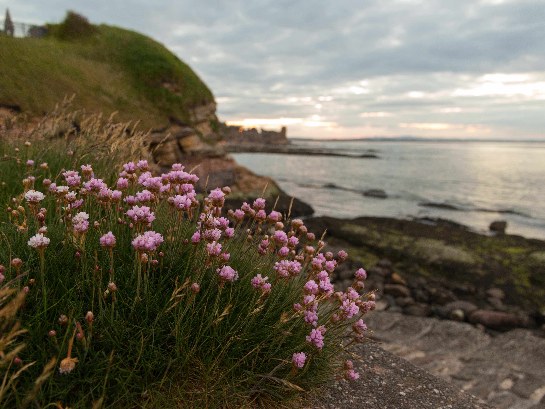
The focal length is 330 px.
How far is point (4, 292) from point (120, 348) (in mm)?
952

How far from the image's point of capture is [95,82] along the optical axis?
18.2 meters

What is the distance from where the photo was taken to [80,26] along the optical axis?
72.0 feet

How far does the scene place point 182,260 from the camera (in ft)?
8.72

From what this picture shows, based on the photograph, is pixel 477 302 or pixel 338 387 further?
pixel 477 302

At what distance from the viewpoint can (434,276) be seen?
1167 centimetres

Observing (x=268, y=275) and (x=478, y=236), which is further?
(x=478, y=236)

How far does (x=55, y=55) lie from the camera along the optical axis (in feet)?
59.0

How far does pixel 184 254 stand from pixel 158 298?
1.76 feet

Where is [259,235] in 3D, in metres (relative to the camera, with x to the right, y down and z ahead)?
(-0.14, 0.33, 3.51)

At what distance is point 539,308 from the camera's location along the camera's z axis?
31.7ft

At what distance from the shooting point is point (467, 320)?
879 cm

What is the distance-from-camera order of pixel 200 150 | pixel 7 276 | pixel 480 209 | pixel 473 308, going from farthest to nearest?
pixel 480 209 → pixel 200 150 → pixel 473 308 → pixel 7 276

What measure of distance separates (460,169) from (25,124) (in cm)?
6359

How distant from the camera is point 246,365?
2427 mm

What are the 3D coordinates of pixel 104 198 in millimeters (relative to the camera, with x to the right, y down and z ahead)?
(-1177, -41, 2283)

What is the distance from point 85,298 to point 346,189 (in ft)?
105

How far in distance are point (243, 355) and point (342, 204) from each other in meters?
24.3

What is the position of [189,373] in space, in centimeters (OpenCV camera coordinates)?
(-56, 114, 221)

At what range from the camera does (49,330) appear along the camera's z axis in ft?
6.42

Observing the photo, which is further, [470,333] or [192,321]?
[470,333]

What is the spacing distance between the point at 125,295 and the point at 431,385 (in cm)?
288

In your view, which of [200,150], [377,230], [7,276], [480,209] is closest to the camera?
[7,276]
